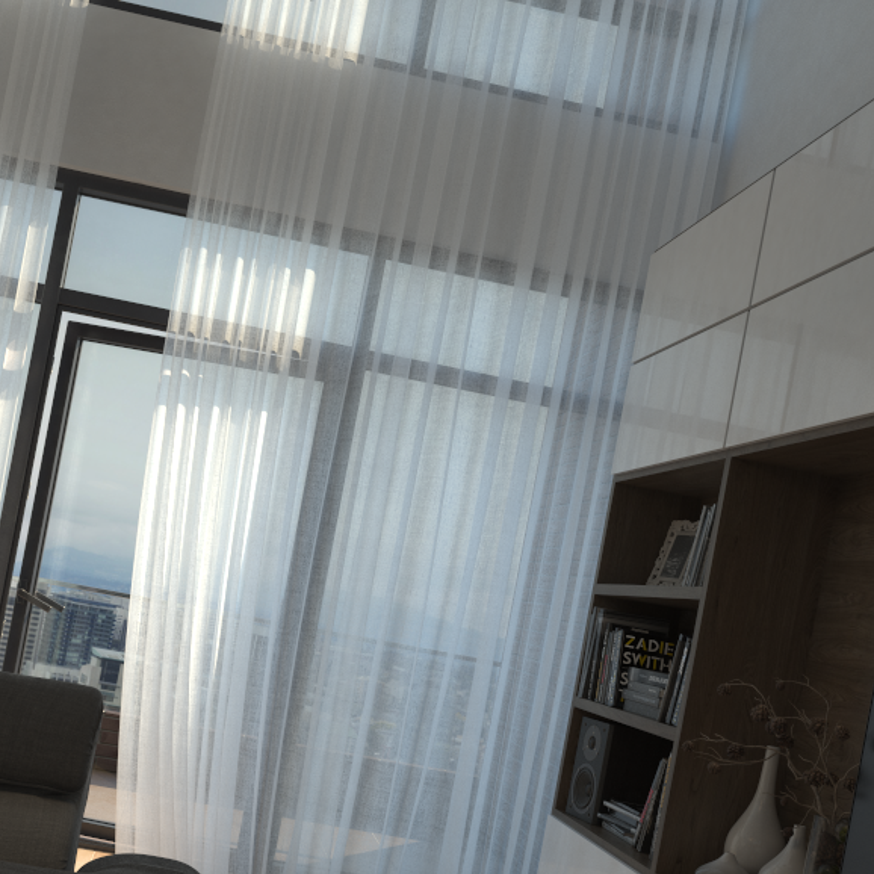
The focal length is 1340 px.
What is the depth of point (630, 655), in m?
4.438
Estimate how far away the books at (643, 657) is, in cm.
435.6
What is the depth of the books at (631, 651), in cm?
455.4
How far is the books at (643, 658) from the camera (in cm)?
429.2
